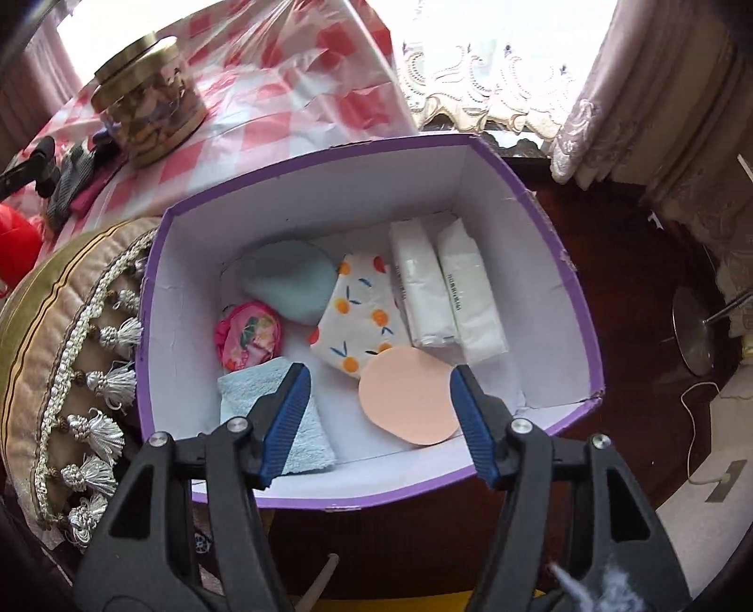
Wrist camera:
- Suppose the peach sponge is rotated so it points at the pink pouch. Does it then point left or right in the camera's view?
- left
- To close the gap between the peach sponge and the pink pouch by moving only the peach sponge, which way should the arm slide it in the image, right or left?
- left
